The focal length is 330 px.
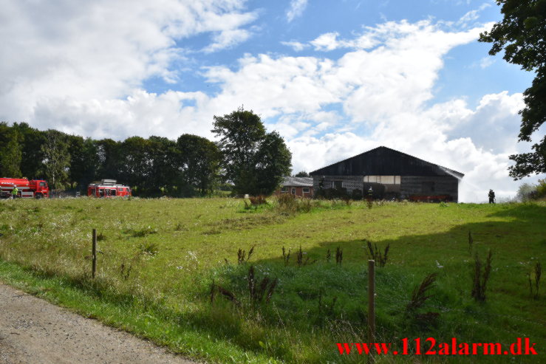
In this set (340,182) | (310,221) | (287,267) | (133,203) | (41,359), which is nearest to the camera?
(41,359)

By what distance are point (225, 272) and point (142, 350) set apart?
3.39 m

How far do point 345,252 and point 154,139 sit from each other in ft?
214

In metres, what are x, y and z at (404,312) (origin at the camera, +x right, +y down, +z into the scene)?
(2.51, 2.49, 6.32)

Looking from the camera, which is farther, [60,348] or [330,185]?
[330,185]

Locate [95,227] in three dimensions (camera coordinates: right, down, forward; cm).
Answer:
(-936, 238, 1748)

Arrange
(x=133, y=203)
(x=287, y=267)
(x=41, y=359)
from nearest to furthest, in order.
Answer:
(x=41, y=359) → (x=287, y=267) → (x=133, y=203)

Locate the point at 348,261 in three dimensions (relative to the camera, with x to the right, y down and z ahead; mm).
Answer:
(2415, 2557, 10617)

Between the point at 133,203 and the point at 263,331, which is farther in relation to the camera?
the point at 133,203

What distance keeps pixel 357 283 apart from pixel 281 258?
13.8ft

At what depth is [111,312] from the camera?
6.78m

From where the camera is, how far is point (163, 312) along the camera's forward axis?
6781 mm

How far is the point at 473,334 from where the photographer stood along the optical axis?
592cm

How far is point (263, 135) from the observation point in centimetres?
5941

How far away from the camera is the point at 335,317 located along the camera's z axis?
21.2ft

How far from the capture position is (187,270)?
9.57 metres

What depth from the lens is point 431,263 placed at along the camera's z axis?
9883 mm

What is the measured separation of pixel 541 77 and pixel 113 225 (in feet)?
74.7

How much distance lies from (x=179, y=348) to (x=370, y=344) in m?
3.03

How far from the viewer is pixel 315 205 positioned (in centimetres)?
2683

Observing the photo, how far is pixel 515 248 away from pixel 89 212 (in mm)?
23751

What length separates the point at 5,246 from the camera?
12406 millimetres

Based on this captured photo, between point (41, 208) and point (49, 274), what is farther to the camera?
point (41, 208)
